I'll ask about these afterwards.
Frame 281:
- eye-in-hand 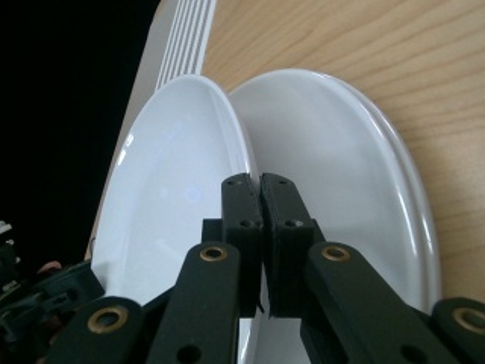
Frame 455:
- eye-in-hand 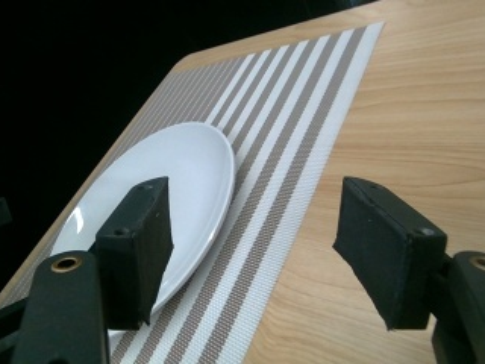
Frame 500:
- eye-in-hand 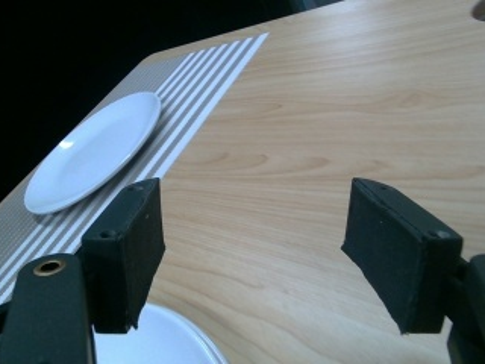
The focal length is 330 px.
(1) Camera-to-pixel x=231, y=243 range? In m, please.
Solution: 0.21 metres
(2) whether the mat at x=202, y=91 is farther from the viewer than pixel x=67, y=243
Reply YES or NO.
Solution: YES
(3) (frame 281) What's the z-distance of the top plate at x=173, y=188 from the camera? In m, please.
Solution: 0.20 metres
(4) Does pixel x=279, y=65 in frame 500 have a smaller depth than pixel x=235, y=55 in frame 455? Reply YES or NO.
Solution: YES
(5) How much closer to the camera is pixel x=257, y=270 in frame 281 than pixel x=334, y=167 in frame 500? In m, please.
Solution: 0.14 metres
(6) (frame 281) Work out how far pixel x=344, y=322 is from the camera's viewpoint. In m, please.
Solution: 0.05 metres
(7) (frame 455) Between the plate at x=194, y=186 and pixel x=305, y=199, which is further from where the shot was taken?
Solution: The plate at x=194, y=186
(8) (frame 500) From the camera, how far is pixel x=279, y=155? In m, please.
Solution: 0.25 metres
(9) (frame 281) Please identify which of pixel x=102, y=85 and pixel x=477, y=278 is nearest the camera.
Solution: Pixel x=477, y=278
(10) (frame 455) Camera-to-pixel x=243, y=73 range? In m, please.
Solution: 0.35 metres
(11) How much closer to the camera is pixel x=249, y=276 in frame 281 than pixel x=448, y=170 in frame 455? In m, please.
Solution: 0.09 metres
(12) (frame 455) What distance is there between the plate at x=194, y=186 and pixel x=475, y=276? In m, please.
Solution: 0.23 metres
